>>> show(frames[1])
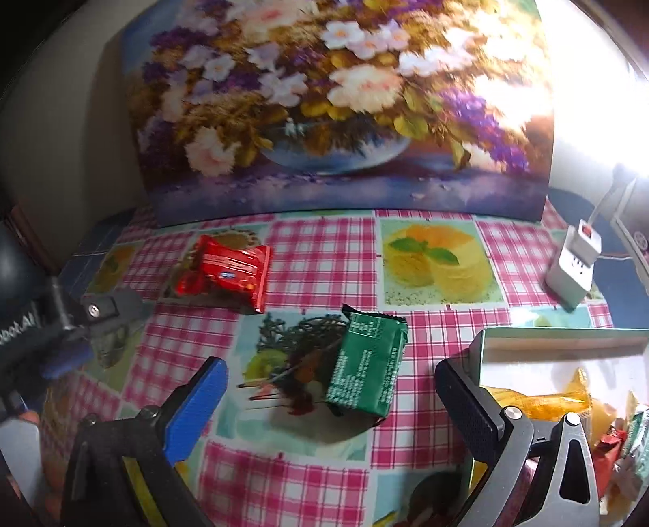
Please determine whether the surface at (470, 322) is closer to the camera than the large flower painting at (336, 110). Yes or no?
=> yes
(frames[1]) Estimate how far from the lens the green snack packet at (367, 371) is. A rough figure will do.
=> That's 15 cm.
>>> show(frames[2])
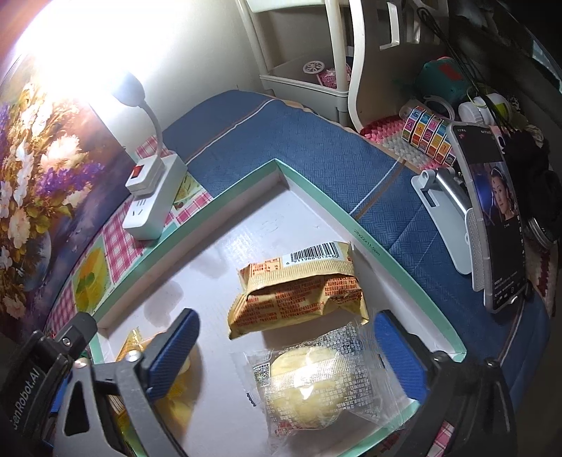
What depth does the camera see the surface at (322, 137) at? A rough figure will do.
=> Its depth is about 24 cm.
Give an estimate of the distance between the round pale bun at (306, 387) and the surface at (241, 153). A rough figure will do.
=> It comes to 25 cm.
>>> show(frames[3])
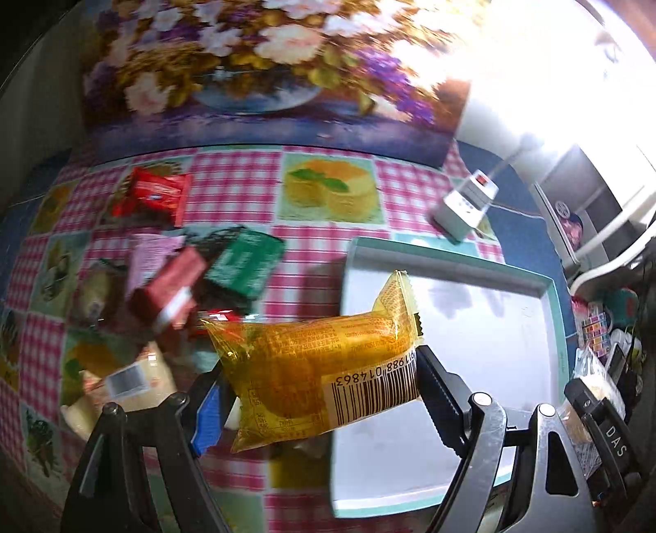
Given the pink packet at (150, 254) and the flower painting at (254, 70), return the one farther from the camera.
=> The flower painting, by depth.
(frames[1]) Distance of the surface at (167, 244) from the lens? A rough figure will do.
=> Maybe 31 cm.
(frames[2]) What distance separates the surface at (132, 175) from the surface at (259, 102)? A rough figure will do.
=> Straight line: 23 cm.
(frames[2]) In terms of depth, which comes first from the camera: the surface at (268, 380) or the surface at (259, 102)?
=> Going with the surface at (268, 380).
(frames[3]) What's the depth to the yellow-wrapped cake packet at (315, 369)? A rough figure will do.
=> It's roughly 8 cm from the lens.
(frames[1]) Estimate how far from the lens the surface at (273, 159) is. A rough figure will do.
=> Its depth is about 26 cm.
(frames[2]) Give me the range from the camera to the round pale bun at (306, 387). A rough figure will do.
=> Approximately 10 cm.
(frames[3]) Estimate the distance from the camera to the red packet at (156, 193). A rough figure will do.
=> That's 20 cm.
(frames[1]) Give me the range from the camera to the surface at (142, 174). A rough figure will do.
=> Close to 29 cm.
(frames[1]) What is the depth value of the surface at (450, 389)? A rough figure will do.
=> It's 9 cm away.
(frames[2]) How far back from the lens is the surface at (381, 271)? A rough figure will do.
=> Approximately 15 cm.
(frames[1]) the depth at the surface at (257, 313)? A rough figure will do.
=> Depth: 22 cm.
